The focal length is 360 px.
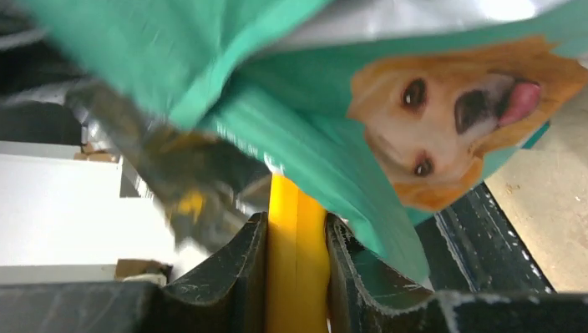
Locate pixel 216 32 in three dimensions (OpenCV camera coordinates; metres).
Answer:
(-0.021, -0.037, 0.101)

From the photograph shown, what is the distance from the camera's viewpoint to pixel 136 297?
3.4 centimetres

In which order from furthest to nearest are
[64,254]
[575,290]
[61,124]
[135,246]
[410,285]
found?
1. [135,246]
2. [64,254]
3. [61,124]
4. [575,290]
5. [410,285]

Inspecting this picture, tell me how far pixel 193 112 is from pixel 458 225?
0.322 m

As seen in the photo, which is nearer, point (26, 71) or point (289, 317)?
point (289, 317)

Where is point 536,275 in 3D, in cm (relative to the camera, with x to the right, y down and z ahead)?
(19.2, 8.6, 27.8)

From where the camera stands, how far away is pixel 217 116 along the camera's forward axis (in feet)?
0.359

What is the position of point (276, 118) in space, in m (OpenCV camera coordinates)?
(-0.005, -0.014, 0.110)

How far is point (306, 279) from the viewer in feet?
0.369

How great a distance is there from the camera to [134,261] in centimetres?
253.8

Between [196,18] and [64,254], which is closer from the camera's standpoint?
[196,18]

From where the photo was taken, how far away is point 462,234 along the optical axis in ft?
1.143

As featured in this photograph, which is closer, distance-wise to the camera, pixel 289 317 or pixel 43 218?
pixel 289 317

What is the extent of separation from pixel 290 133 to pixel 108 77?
0.055 meters

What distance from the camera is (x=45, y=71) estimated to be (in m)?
0.134

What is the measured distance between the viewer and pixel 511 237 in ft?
0.987

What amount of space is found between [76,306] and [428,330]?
3.4 centimetres

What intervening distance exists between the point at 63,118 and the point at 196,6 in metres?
1.185

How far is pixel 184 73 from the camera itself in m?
0.103

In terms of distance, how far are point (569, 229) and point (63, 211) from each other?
293.4 centimetres

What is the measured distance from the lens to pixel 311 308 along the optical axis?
4.24 inches

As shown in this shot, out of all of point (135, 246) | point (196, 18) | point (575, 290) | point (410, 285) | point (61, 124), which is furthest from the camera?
point (135, 246)

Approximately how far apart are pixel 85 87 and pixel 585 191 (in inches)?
12.36
